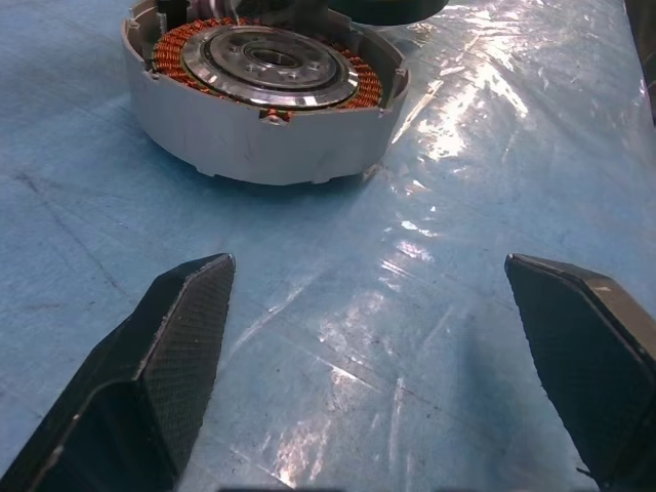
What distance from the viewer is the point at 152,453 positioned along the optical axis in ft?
0.212

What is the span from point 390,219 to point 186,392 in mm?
87

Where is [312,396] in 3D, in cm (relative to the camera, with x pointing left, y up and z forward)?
(0.5, -3.5, 9.3)

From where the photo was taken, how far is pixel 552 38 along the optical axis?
313 mm

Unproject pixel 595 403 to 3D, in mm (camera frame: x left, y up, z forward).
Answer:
(-45, -27, 68)

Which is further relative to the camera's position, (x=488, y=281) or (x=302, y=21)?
(x=302, y=21)

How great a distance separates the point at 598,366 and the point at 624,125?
0.218 meters

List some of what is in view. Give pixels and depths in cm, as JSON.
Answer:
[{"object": "seated spoked rotor", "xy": [272, 66], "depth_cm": 13.8}]

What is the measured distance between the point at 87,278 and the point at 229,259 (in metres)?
0.037

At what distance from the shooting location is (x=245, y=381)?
9.2 centimetres

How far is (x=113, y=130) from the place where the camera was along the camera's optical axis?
0.458 ft

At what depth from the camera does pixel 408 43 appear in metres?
0.247

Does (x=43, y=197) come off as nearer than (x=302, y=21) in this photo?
Yes

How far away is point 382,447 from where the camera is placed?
0.289 feet

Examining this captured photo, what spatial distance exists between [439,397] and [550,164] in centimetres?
13.3

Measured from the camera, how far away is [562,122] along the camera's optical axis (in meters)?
0.214

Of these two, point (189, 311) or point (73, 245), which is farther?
point (73, 245)

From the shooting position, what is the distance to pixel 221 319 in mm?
94
